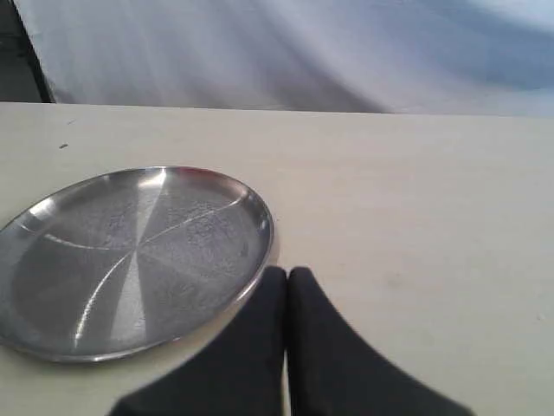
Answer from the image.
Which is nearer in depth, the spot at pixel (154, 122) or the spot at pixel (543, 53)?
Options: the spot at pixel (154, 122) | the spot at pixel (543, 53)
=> the spot at pixel (154, 122)
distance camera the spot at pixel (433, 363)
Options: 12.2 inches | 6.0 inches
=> 12.2 inches
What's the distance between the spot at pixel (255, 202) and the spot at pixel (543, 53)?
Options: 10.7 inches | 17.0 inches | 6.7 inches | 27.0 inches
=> 27.0 inches
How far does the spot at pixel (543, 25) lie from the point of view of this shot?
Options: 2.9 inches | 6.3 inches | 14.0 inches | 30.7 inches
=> 30.7 inches
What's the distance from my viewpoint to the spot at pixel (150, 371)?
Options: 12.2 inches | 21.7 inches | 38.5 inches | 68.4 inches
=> 12.2 inches
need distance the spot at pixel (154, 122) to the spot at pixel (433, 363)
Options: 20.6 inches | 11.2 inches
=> 20.6 inches
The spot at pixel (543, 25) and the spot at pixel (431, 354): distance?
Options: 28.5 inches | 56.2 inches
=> 28.5 inches
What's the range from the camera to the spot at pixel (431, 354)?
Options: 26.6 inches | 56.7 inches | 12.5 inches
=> 12.5 inches
